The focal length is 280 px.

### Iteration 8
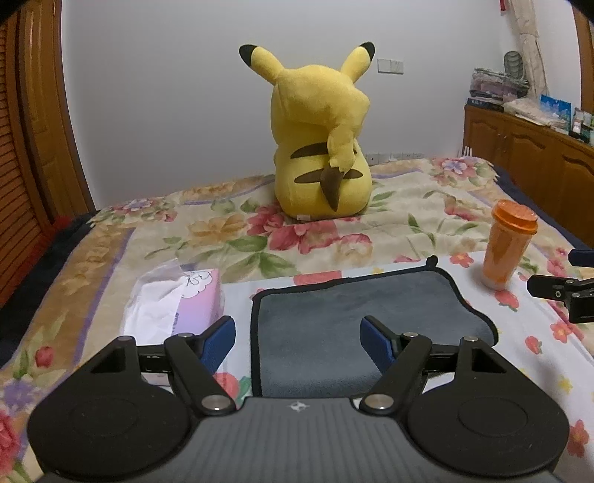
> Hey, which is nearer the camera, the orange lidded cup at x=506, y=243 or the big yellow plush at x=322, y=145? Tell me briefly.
Closer: the orange lidded cup
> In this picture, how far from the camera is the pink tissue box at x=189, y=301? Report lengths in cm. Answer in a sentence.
Its depth is about 30.1 cm.
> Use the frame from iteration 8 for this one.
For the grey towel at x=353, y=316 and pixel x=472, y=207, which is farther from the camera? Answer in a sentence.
My answer is pixel x=472, y=207.

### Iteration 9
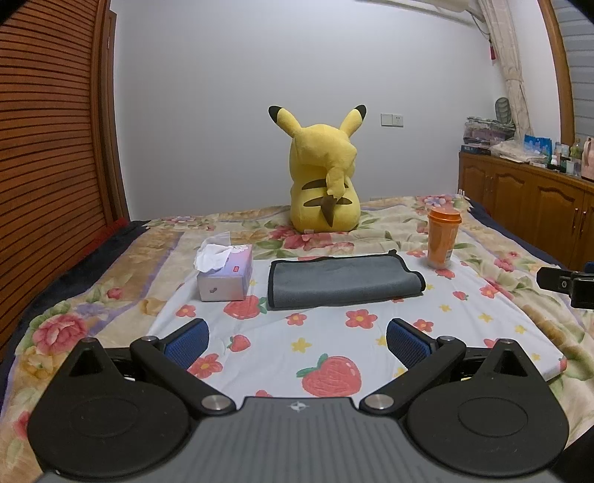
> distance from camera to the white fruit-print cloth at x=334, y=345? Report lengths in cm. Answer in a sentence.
It's roughly 37.7 cm from the lens.
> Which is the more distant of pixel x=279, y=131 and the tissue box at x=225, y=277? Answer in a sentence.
Pixel x=279, y=131 is further away.
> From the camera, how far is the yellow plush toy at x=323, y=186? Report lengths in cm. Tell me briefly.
Depth: 81.6 cm.
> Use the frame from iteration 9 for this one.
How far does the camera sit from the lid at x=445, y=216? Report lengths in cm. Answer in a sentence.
It's 52.7 cm away.
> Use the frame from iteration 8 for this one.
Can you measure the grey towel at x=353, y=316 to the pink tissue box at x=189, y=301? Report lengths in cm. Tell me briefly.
Roughly 19.9 cm in a straight line.
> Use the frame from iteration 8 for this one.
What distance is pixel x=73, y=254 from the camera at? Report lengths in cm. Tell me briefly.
Roughly 48.6 cm from the viewpoint.
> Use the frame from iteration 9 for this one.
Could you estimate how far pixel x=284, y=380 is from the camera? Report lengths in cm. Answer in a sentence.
It's roughly 32.0 cm from the lens.
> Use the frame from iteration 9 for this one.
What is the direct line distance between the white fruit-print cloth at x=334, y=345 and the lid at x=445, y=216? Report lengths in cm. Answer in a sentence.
The distance is about 36.9 cm.
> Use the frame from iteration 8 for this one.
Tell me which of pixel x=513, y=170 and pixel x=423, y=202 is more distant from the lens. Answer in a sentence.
I think pixel x=513, y=170.
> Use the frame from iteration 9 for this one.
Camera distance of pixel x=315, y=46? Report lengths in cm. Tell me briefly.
Somewhere near 139.8 cm.
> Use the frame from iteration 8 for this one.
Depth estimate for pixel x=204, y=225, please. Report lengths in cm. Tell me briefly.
Somewhere near 63.7 cm.
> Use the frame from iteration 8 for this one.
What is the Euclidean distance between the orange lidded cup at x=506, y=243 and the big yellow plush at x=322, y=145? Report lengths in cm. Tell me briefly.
Approximately 39.7 cm.
